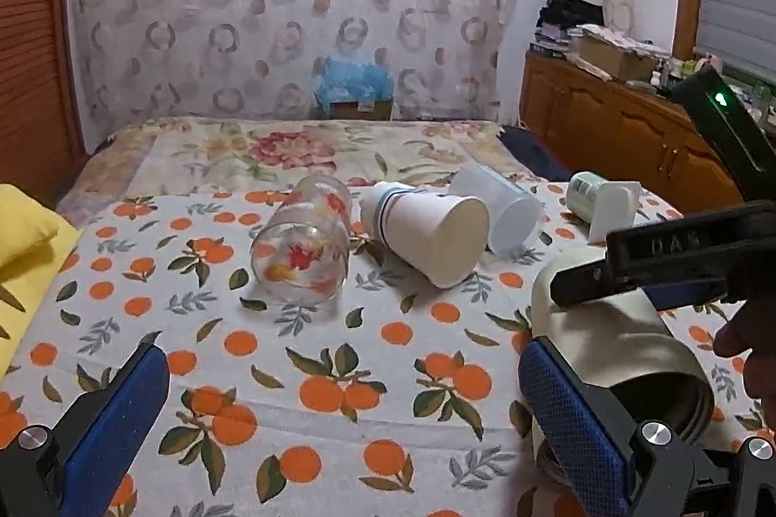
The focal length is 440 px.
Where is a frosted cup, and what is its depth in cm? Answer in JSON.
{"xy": [499, 204], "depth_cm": 33.9}
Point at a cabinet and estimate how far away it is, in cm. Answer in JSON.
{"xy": [622, 130], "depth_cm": 151.6}
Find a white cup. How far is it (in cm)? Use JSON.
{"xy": [428, 229], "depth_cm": 28.8}
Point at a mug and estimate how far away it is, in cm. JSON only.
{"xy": [604, 201], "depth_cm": 36.3}
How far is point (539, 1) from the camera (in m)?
2.041
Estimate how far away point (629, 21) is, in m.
1.723
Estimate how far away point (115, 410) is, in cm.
7.8
